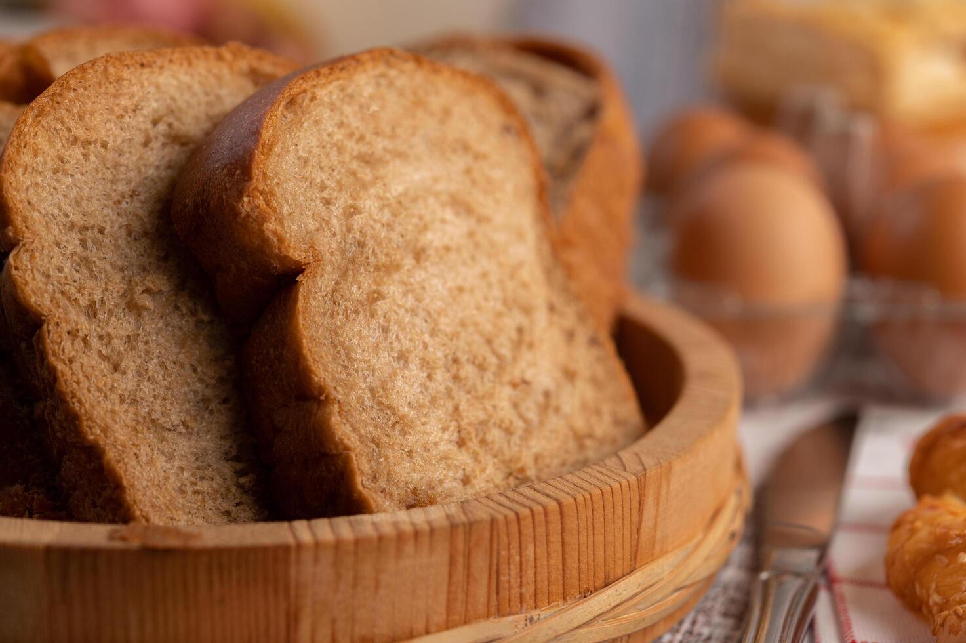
Let me know the depth of the brown egg at 761,269. No need to be exact.

15 inches

Point 512,450 from the brown egg at 761,269, distance? No need to be exact.

6 inches

Distance from camera to point 280,329: does it exceed 4.4 inches? Reply YES or NO.

YES

What's the 3D distance point 328,394 to point 94,222? No need to be exact.

2 inches

How far away does point 328,394 sit from the point where this was shot? No need to be exact.

10 inches

Checking: how far is point 512,450 from my camera right now? No need to be exact.

10 inches

how about point 94,222, is it farther than 5.5 inches from the camera
Reply YES or NO.

YES

